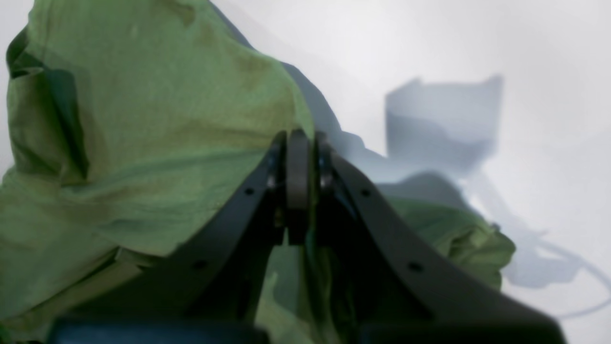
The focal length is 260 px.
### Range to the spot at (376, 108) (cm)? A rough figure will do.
Close to 12 cm.

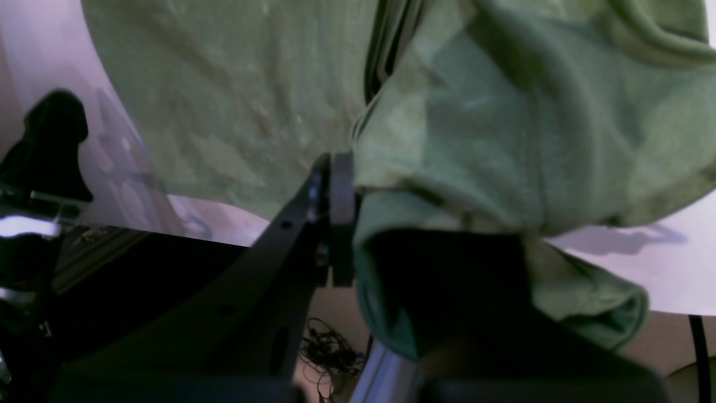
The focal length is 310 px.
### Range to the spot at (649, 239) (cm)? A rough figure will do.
Close to 15 cm.

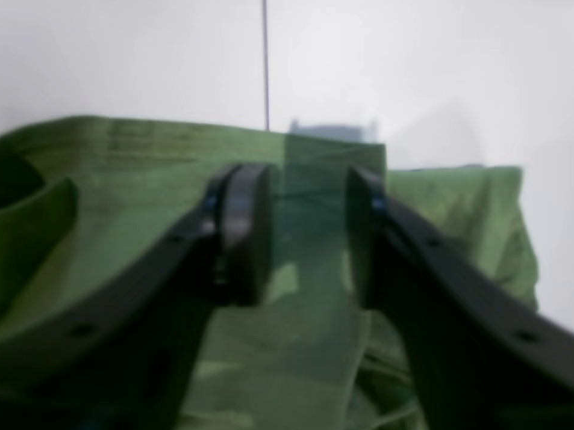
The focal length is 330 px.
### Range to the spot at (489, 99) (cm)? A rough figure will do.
Close to 13 cm.

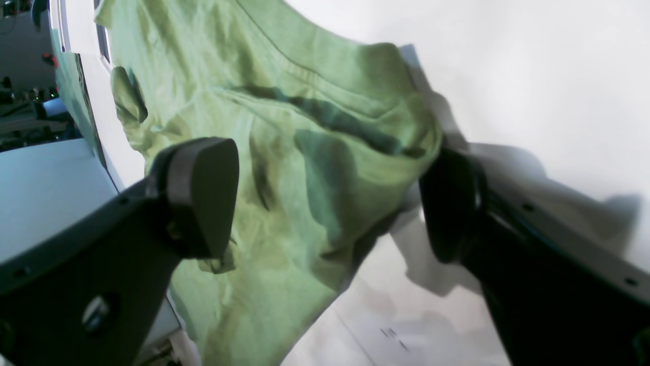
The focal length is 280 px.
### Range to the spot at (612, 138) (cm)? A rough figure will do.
Close to 7 cm.

